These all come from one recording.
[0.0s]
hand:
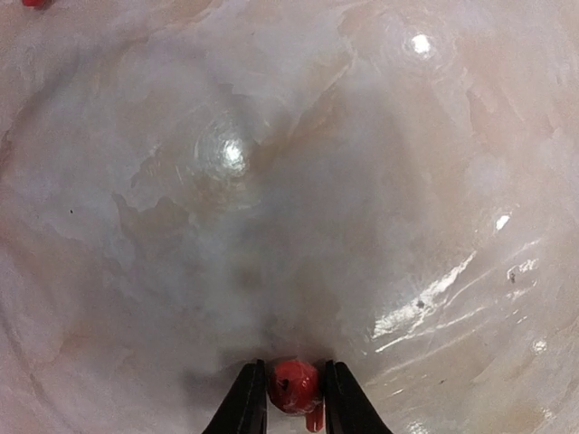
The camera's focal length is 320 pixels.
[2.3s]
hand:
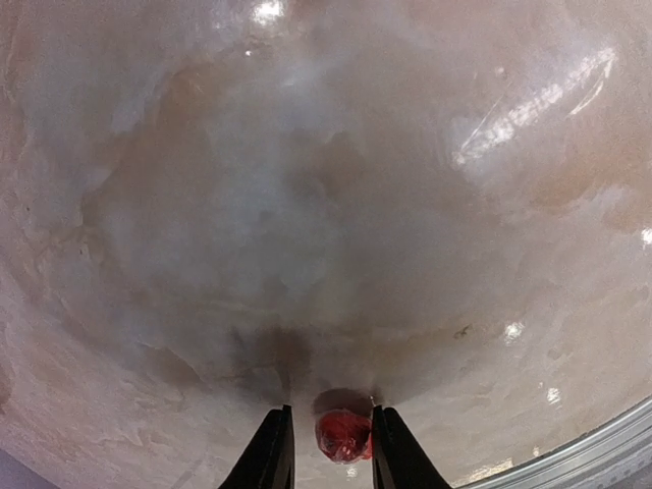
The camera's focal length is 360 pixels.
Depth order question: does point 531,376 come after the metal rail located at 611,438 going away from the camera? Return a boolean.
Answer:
False
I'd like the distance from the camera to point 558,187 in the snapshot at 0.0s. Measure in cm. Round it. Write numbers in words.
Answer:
Nine centimetres
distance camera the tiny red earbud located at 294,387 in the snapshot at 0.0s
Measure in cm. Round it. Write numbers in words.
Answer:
Nine centimetres
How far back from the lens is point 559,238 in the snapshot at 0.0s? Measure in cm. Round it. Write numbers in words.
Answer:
Nine centimetres
